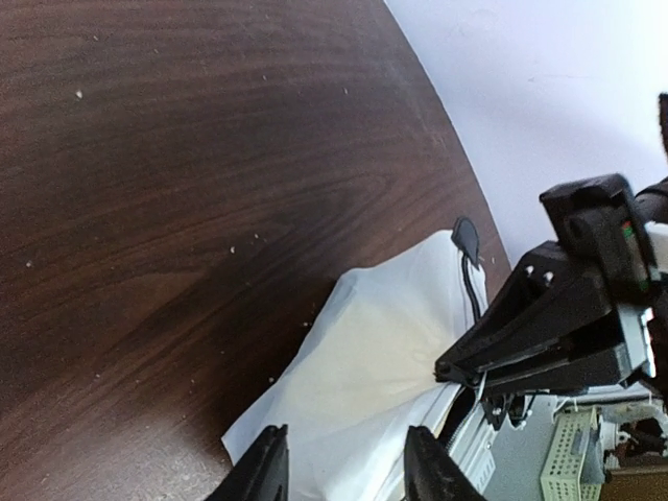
Input: Which object, pixel column 282, row 402 or pixel column 542, row 435, has more distance to the camera?
Output: pixel column 542, row 435
Input: What depth does the camera see pixel column 510, row 284 at (mm)? Number only.
Output: 156
Input: Am I right that pixel column 387, row 355 is closer to the camera than pixel column 410, row 33, or not? Yes or no?
Output: yes
Input: Give me the depth of pixel column 347, row 431. Give it in mm. Number only.
Output: 126
